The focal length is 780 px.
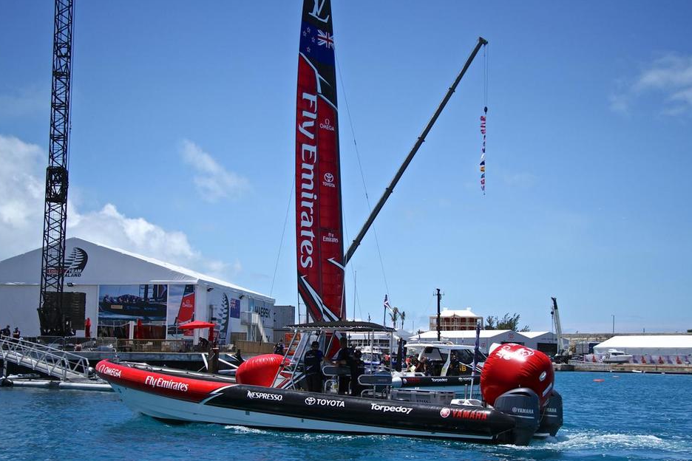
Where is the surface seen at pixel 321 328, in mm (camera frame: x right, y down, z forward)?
(-594, 2353, 18850)

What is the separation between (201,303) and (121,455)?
30.0 metres

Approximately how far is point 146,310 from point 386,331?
94.1ft

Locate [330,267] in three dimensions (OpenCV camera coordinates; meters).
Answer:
(-0.40, 0.98, 20.95)

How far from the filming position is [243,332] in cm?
5179

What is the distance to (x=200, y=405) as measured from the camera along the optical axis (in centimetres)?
1860

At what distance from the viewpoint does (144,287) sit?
44.8 metres

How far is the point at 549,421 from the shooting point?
56.1 ft

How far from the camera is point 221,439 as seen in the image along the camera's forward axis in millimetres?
17124

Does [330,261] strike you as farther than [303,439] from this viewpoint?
Yes

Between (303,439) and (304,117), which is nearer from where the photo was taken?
(303,439)

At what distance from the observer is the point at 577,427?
2165 cm

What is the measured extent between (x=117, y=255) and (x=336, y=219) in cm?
2738

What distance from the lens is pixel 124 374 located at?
20.2 m

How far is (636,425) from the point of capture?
2312cm

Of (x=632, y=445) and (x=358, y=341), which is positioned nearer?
(x=632, y=445)

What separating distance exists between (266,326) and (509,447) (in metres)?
43.6

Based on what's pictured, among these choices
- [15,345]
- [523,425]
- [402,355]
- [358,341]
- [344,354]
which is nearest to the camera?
[523,425]

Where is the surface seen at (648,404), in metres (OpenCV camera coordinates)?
(13.03, 7.49, 33.59)

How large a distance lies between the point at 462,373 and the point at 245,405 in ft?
80.2

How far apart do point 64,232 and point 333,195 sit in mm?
29586

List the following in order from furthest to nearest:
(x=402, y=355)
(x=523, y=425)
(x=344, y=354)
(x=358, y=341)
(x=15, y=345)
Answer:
1. (x=358, y=341)
2. (x=402, y=355)
3. (x=15, y=345)
4. (x=344, y=354)
5. (x=523, y=425)

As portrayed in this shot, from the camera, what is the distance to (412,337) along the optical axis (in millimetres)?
76289
